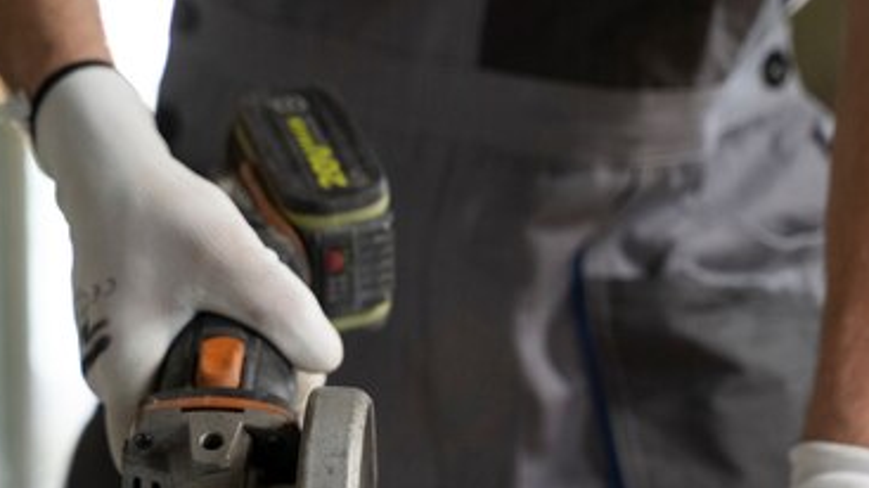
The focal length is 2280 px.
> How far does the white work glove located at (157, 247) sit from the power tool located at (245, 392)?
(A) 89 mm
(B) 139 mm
B
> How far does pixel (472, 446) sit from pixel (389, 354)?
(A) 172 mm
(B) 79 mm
B
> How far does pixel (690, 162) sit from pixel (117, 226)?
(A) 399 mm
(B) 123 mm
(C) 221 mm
A
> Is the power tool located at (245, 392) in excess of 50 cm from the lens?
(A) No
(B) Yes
B
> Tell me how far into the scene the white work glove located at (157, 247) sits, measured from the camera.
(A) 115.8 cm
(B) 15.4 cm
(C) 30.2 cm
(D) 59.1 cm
A
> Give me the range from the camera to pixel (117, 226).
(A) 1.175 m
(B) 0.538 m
A
